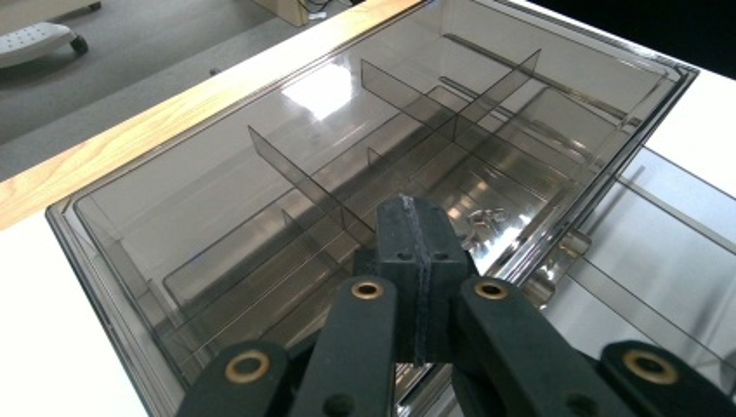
direct distance the spot at (316, 108)–the spot at (384, 311) (m)	0.156
depth offset the spot at (98, 99) relative to the spot at (384, 311) (m)	1.221
camera depth of the spot at (316, 108) (m)	0.201
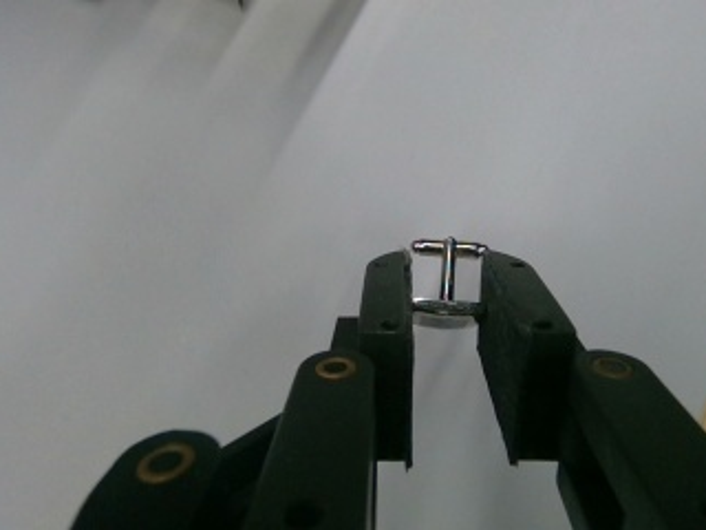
direct distance the spot at (499, 438)–the spot at (62, 197) (m)	0.156
camera depth of the spot at (60, 268) (m)	0.159
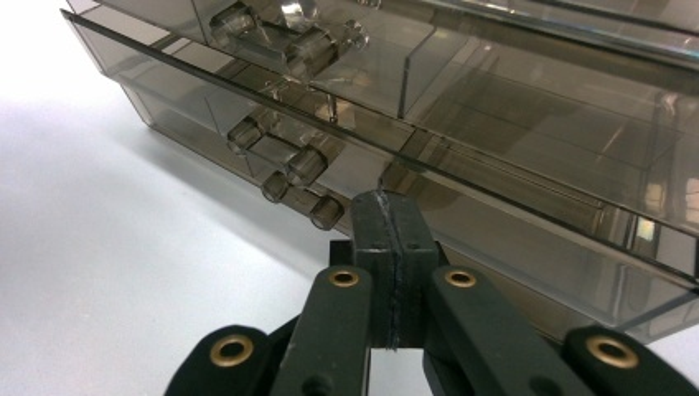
direct distance the spot at (640, 322)–the spot at (386, 360) (m)	0.075
camera depth of the spot at (127, 167) (m)	0.184
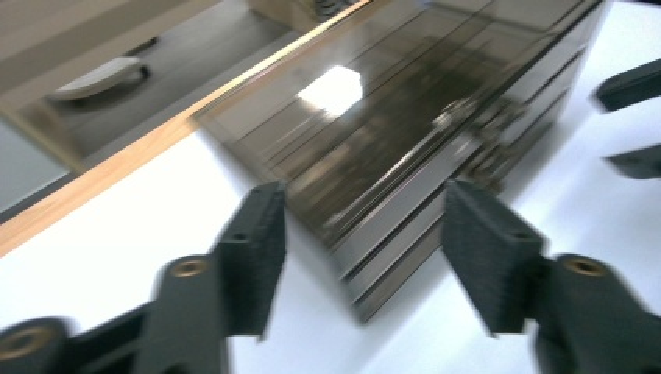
direct distance the spot at (170, 106)–the spot at (72, 276) (m)	1.369
camera depth of the spot at (72, 276) (m)	0.274
